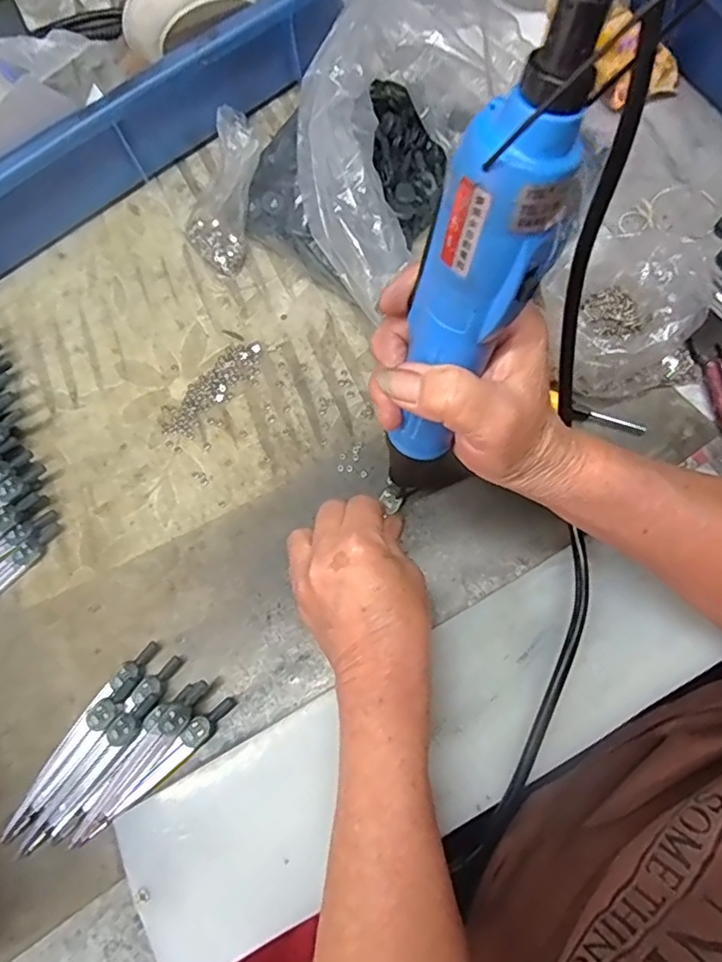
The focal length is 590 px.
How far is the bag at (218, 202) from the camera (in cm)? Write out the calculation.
Edge pixels: (236, 110), (214, 269)
Real span: about 11.5 cm
Span in pixels = sqrt((236 - 214)^2 + (269 - 110)^2) = 161 px
Distance = focal length * real span / span in pixels = 590 * 11.5 / 161 = 42.1 cm
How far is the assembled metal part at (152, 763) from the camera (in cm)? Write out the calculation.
Edge pixels: (71, 837), (235, 699)
Real span: about 12.3 cm
Span in pixels = sqrt((235 - 71)^2 + (837 - 699)^2) = 214 px
Distance = focal length * real span / span in pixels = 590 * 12.3 / 214 = 33.9 cm
